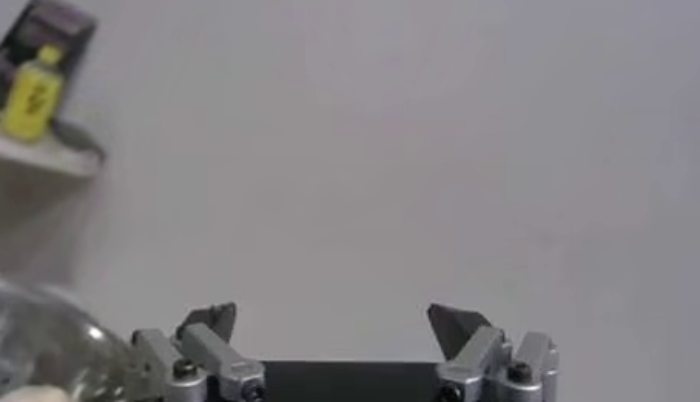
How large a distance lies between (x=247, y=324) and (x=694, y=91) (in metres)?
0.53

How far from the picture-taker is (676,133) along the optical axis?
435 mm

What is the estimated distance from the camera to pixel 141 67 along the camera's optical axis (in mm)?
935

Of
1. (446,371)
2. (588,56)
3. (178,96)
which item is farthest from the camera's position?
(178,96)

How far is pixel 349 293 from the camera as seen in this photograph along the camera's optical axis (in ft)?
1.92

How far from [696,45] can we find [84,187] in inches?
38.01

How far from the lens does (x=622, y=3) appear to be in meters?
0.48

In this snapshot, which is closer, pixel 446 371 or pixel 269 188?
pixel 446 371

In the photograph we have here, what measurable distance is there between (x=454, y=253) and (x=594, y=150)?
6.25 inches

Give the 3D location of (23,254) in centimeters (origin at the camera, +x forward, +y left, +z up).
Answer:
(104.1, 70.1, -11.6)

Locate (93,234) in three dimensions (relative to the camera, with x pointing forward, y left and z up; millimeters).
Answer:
(909, 475, -63)

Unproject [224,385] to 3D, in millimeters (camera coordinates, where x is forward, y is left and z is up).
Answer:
(147, 37, -54)

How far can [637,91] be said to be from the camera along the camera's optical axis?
457mm

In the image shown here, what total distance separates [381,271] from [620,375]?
239 mm

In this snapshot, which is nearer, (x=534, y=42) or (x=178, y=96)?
(x=534, y=42)

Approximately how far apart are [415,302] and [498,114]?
0.21 meters

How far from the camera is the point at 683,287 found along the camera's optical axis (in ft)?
1.36

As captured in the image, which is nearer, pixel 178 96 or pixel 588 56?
pixel 588 56

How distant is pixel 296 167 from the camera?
0.67 meters

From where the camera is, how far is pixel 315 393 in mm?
155

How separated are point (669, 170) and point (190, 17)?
0.76m

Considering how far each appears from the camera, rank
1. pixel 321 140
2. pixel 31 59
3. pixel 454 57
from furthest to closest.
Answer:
pixel 31 59 > pixel 321 140 > pixel 454 57

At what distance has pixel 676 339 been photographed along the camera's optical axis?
1.343 feet
